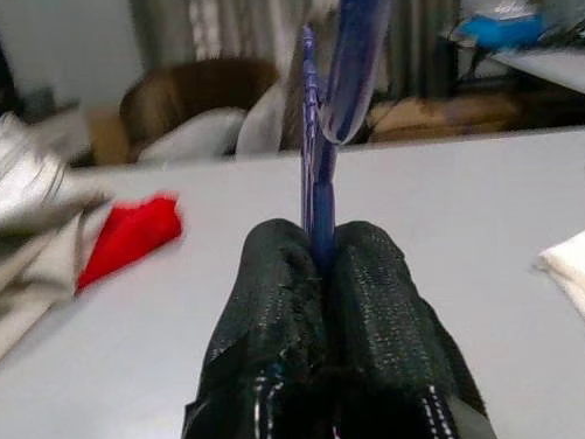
depth at the spot at pixel (x=535, y=68):
100 centimeters
the spot at pixel (x=96, y=354) vs the spot at pixel (x=420, y=305) closest:
the spot at pixel (x=420, y=305)
depth to the spot at pixel (x=203, y=395):
6 centimeters
farther from lens, the spot at pixel (x=35, y=225) or the spot at pixel (x=556, y=425):
the spot at pixel (x=35, y=225)
the spot at pixel (x=423, y=320) depth:
7 centimeters
